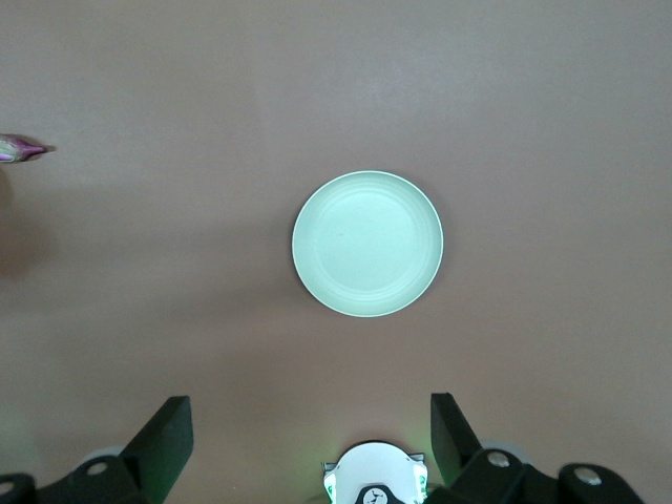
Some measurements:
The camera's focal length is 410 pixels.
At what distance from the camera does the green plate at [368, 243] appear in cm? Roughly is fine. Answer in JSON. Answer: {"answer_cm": 63}
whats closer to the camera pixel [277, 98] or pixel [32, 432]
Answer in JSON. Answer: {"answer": "pixel [277, 98]"}
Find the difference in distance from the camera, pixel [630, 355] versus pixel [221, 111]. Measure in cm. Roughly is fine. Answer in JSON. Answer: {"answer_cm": 9}
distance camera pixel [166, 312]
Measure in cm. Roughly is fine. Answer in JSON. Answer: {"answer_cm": 67}
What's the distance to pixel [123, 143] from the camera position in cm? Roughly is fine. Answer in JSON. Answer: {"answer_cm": 60}
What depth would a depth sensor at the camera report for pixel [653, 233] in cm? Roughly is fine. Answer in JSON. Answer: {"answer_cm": 62}
